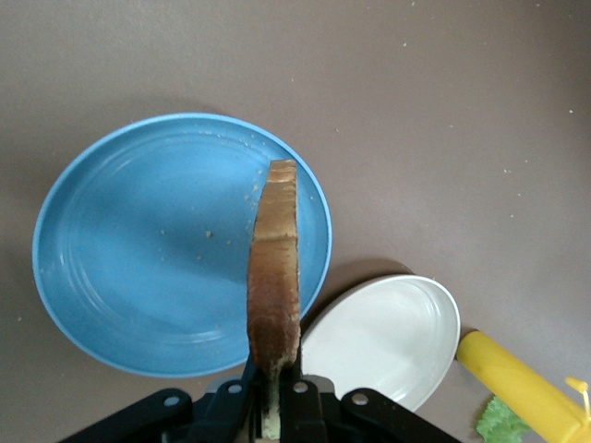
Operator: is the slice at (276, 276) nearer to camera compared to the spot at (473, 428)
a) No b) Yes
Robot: b)
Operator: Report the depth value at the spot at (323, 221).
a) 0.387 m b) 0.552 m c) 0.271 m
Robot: c)
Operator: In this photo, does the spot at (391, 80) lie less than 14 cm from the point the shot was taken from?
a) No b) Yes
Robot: a)
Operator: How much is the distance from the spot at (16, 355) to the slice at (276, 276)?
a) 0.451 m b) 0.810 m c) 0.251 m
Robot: c)
